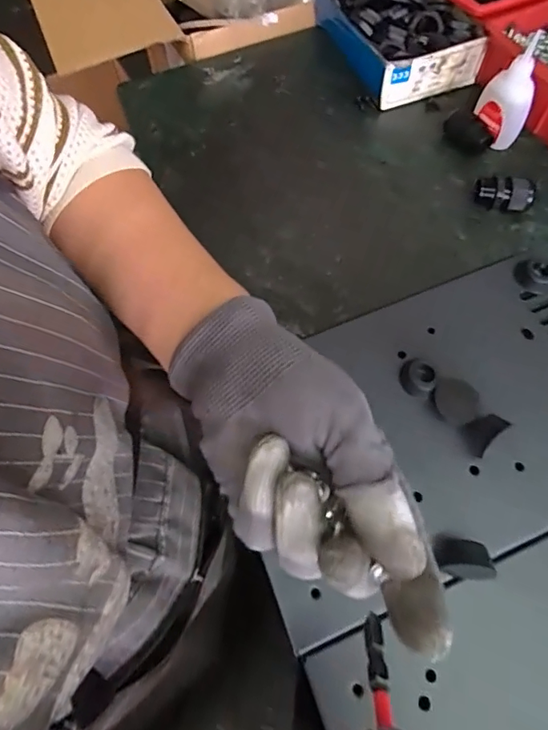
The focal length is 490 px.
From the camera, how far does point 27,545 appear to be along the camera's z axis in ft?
0.622

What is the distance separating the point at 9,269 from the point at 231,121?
0.302 m

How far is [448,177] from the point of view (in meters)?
0.395

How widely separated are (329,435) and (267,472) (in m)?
0.031

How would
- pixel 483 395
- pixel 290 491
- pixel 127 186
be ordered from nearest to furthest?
pixel 290 491 → pixel 127 186 → pixel 483 395

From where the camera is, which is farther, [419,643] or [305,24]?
[305,24]

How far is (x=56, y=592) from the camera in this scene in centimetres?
23.5

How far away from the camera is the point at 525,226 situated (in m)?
0.377

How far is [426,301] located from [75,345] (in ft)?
0.766

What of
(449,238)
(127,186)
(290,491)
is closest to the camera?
(290,491)

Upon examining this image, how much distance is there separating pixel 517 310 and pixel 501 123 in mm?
171

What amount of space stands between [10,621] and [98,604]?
0.154ft

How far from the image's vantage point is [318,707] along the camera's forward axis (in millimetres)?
271

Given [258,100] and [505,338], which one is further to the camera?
[258,100]

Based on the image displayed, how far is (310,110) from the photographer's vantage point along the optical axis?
1.393 feet

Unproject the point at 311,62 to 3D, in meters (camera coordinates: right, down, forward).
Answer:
(0.039, -0.319, 0.451)

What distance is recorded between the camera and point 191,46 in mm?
440

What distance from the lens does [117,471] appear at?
30.9cm

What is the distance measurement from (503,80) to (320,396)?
1.056 ft

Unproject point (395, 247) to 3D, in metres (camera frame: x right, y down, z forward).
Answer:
(0.094, -0.096, 0.372)

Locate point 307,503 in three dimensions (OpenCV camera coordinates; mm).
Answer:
(12, 49, 208)

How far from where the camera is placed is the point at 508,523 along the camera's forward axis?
0.984ft

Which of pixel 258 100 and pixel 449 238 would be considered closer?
pixel 449 238
